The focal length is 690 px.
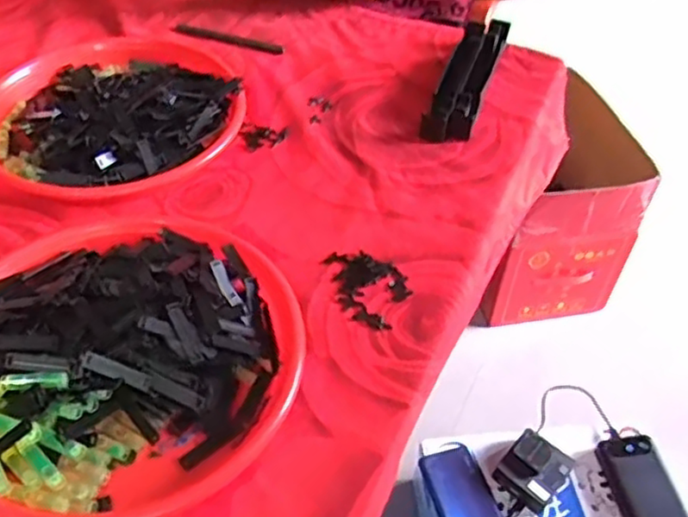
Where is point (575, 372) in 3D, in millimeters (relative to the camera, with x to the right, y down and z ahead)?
(419, 206, 1250)

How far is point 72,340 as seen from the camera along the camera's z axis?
0.46 m

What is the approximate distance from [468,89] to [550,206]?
0.36 meters

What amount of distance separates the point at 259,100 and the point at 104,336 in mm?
338

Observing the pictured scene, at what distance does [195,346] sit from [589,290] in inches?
35.11

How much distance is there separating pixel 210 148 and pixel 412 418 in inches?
12.91

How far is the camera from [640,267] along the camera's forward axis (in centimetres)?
106.9

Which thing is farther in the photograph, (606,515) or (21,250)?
(606,515)

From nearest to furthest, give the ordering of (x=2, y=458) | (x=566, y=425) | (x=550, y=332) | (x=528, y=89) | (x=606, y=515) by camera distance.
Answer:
(x=2, y=458)
(x=528, y=89)
(x=606, y=515)
(x=566, y=425)
(x=550, y=332)

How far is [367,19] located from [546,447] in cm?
57.4

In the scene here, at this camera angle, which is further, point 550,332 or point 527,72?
point 550,332

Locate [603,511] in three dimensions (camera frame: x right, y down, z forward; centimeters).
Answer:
(32.8, 32.0, 87.6)

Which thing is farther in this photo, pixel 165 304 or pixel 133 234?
pixel 133 234

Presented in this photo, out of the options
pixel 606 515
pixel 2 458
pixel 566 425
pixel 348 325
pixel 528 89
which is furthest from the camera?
pixel 566 425

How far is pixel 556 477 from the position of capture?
86.8 cm

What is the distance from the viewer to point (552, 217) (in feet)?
3.30

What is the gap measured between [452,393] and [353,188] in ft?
2.06

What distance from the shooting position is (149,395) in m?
0.45

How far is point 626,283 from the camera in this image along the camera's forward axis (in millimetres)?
1129

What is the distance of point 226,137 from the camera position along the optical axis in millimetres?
663

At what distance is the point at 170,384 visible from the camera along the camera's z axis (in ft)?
1.50

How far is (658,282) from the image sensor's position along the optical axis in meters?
1.03

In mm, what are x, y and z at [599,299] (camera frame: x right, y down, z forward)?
(450, 71, 1218)
